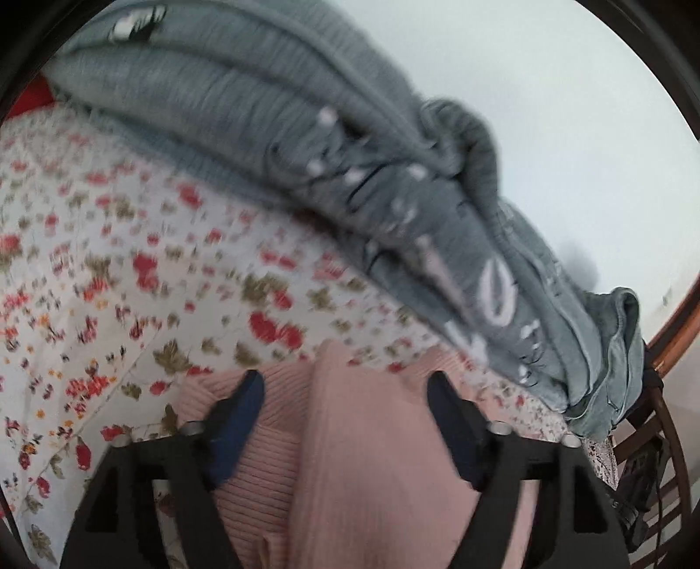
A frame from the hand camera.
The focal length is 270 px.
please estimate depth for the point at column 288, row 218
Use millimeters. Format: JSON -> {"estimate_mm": 287}
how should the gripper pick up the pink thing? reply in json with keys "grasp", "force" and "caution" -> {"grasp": "pinch a raised fold of the fabric between the two fingers", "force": "gentle but firm enough that it doesn't slip", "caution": "lift slowly and avoid pinching the sheet underneath"}
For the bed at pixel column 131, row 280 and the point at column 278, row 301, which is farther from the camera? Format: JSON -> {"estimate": "point at column 278, row 301"}
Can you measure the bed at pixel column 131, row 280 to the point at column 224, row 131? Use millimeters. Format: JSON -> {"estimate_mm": 159}
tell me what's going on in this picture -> a two-fingered gripper is held over a pink piece of clothing with some ribbed fabric. behind it, a long bundle of grey-blue fabric with white and dark markings lies against a pale wall. the cloth underneath has a red and green floral print, and part of a dark wooden chair or frame shows at the right edge.
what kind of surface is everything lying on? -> a white floral sheet, probably on a bed
